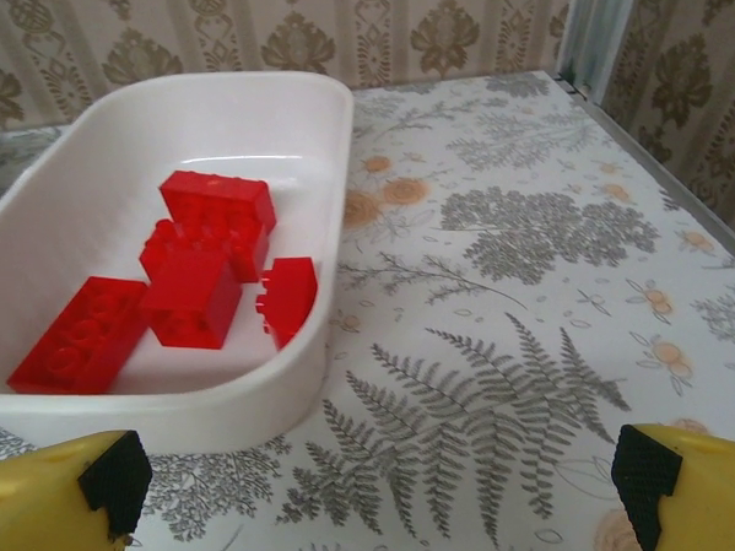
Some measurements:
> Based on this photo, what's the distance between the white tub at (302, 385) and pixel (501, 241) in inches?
6.3 in
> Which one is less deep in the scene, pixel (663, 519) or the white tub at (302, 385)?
pixel (663, 519)
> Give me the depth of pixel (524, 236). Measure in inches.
11.5 in
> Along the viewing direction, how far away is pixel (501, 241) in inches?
11.4 in
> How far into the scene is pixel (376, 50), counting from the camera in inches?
18.0 in
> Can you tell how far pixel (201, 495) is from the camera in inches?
7.7 in
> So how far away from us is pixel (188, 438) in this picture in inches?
7.1 in
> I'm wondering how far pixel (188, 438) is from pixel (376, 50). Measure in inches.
15.7 in
